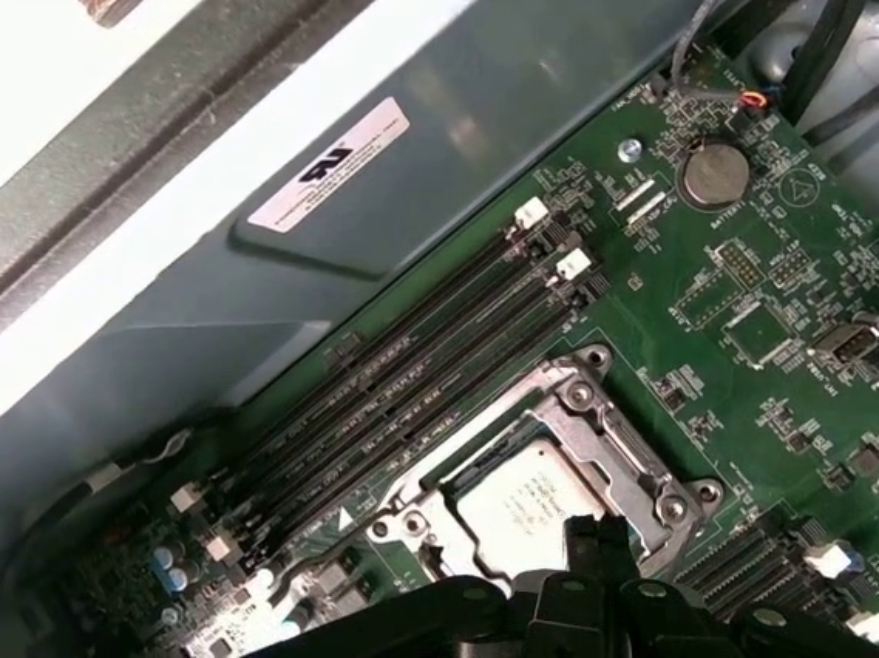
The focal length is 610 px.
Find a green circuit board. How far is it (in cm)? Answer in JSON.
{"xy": [783, 382], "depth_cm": 19.0}
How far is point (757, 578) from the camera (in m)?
0.19
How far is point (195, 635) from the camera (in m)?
0.22
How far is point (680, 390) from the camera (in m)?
0.19
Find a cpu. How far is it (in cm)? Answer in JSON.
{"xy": [524, 501], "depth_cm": 19.2}
